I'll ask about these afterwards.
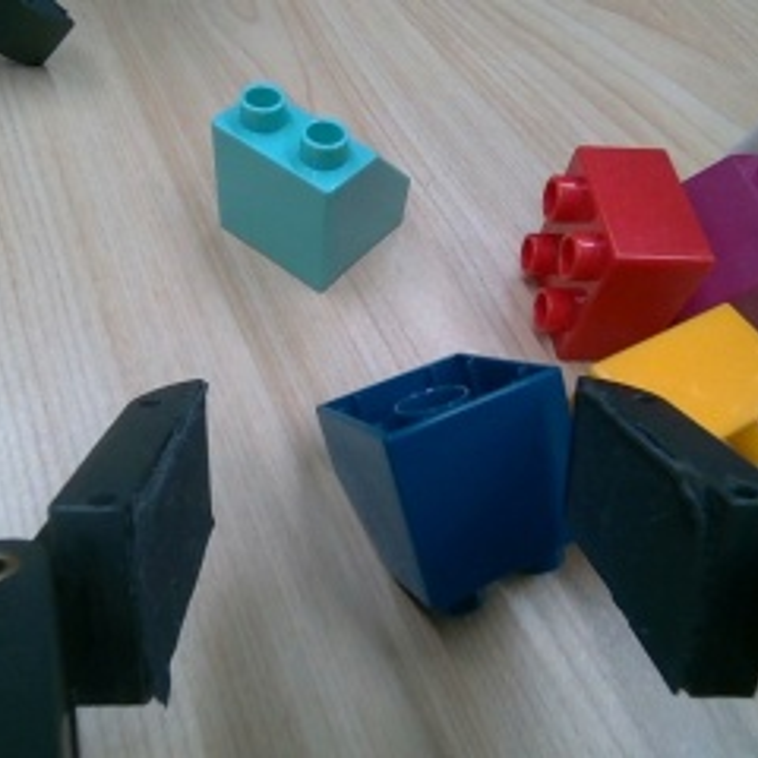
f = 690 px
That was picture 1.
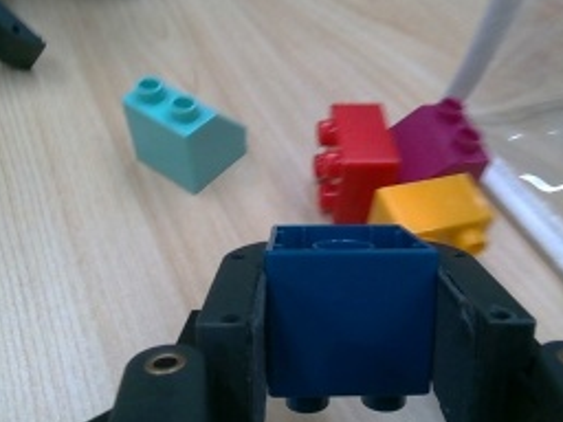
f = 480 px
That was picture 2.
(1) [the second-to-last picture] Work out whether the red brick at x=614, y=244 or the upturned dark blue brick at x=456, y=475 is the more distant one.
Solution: The red brick is the farther one.
